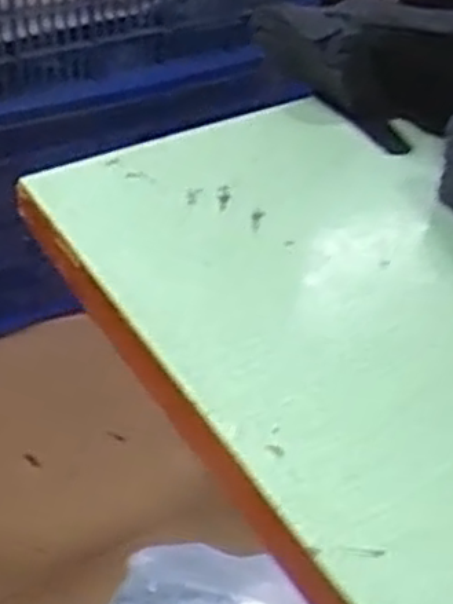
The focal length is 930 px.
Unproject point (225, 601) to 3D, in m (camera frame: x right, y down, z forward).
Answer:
(-0.001, 0.237, 0.729)

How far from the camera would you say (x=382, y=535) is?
38.6 cm

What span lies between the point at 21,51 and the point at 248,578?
2.689ft

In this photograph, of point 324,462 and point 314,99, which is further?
point 314,99

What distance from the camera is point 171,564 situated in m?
0.808

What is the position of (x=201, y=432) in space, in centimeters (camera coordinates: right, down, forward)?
(-1.2, 6.2, 44.2)

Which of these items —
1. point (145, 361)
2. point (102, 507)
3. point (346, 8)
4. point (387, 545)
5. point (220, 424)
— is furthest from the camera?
point (102, 507)

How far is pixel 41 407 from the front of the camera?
1.359 meters

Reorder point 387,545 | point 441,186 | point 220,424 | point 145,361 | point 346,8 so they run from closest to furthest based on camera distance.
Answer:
point 387,545 → point 220,424 → point 145,361 → point 441,186 → point 346,8

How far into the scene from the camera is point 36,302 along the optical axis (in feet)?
4.629

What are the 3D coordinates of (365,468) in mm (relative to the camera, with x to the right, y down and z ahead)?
(62, 74, 414)

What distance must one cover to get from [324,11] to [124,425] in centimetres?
79.0

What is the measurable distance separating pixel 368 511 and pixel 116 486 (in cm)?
92.3

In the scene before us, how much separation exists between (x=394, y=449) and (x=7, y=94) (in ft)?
3.303

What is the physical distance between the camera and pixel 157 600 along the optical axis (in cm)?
77.8

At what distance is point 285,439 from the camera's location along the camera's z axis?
426 millimetres

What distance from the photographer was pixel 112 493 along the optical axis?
4.178ft

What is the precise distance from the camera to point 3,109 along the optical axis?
4.238ft

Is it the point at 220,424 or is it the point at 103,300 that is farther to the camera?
the point at 103,300

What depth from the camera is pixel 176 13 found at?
4.441 feet

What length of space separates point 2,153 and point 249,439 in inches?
38.62

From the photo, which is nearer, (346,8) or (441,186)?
(441,186)
